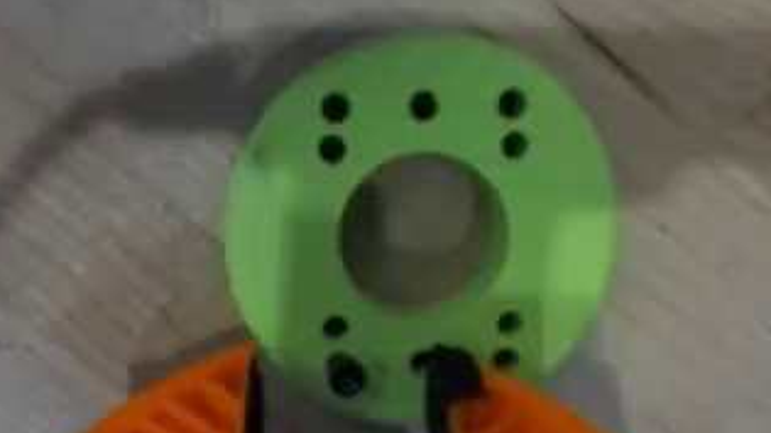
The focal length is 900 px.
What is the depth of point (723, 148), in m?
0.215
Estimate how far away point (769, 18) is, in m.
0.209
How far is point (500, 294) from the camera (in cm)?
20.3
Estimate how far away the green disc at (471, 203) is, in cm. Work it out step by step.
True span ≈ 8.7 cm
Edge pixels: (233, 285), (606, 158)
Span in pixels = sqrt((606 - 233)^2 + (285 - 158)^2) = 394 px
Depth = focal length * true span / span in pixels = 900 * 8.7 / 394 = 19.9 cm
